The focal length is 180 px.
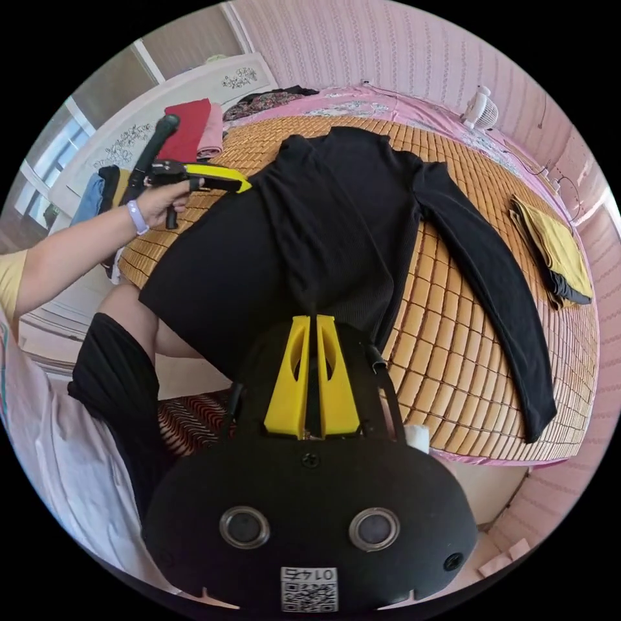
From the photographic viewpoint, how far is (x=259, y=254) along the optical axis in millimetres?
245

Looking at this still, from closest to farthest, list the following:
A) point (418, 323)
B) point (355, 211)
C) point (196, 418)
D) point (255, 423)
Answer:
point (255, 423) < point (418, 323) < point (355, 211) < point (196, 418)

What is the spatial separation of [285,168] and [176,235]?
274mm

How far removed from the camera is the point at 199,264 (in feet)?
0.860

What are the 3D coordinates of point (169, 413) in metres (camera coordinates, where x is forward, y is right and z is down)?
(0.263, -0.284, 0.193)

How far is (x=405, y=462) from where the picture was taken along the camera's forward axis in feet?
0.132

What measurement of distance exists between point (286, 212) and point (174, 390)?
3.623 ft

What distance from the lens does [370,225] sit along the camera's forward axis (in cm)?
23.0

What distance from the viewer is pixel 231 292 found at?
24.0cm

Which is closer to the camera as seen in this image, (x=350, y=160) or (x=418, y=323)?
(x=418, y=323)

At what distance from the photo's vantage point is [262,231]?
0.833ft

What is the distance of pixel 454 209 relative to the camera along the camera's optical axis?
216mm

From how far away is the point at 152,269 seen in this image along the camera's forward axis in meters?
0.299

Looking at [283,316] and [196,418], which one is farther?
[196,418]

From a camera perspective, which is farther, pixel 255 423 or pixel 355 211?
pixel 355 211

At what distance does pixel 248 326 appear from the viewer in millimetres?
228

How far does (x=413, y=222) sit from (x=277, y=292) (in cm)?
21.5

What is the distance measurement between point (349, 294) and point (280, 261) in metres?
0.104

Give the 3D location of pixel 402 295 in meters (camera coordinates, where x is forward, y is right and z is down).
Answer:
(0.202, 0.109, -0.026)

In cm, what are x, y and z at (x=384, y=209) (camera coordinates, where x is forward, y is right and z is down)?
(23.4, 11.0, -16.2)

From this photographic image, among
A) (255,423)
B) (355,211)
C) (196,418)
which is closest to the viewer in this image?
(255,423)

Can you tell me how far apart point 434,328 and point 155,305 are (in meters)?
0.468

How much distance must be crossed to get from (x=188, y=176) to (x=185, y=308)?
0.226 meters
